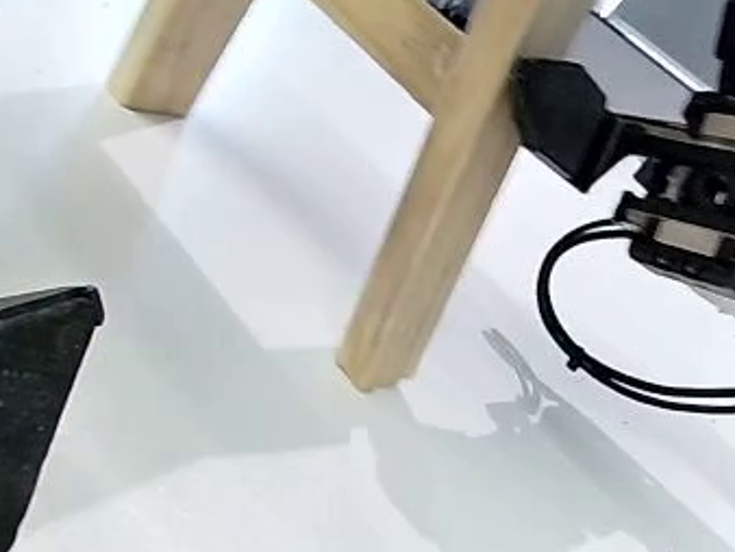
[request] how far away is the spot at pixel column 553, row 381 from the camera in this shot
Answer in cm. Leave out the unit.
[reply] 34.2
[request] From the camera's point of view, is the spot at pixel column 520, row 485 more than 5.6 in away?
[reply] Yes
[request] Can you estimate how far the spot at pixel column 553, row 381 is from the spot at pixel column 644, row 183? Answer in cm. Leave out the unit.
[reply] 14.6
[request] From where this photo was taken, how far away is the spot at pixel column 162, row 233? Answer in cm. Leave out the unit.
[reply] 25.7
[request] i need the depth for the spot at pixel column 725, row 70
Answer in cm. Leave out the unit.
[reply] 21.9
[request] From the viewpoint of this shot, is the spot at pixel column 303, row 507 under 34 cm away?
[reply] Yes
